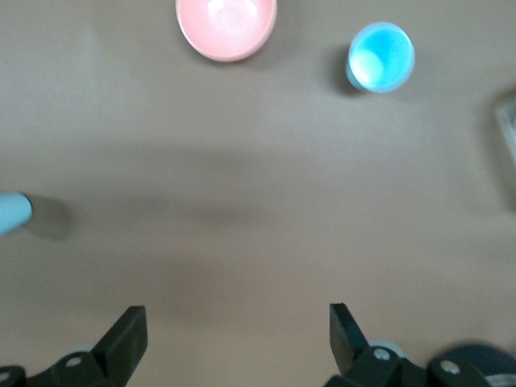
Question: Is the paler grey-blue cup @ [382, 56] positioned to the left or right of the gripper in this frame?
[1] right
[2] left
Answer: [1] right

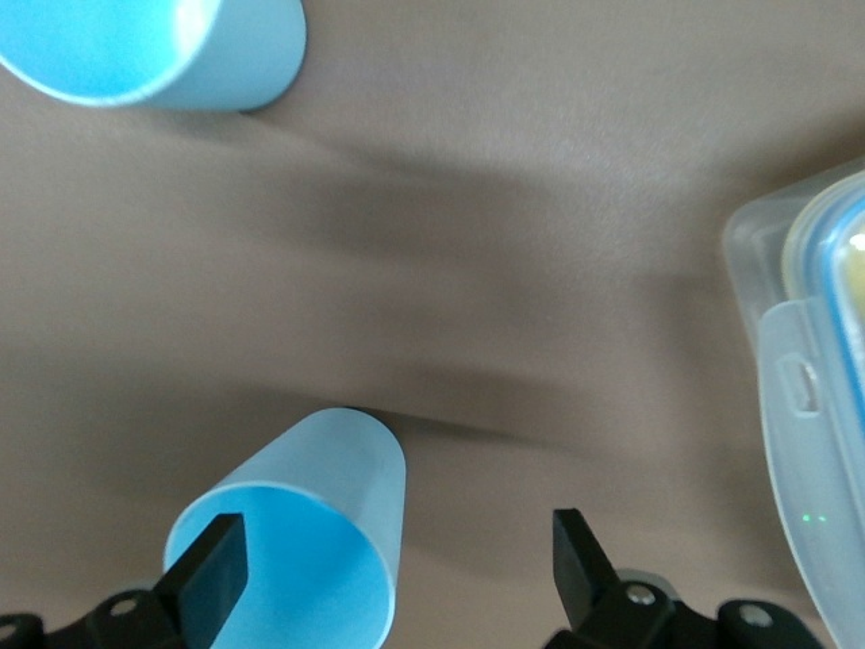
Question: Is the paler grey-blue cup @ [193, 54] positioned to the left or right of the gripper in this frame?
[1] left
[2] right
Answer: [1] left

